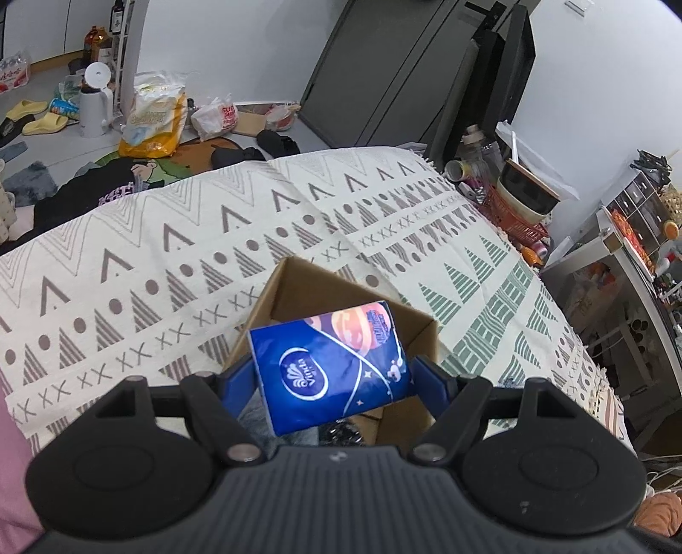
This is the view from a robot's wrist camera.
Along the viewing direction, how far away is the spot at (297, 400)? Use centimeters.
12.5cm

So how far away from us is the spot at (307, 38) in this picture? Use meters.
1.163m

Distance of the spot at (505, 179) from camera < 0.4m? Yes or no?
no

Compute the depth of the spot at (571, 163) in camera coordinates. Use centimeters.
79.3cm

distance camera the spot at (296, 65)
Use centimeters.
127.3cm

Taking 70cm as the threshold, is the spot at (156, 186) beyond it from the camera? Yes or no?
yes

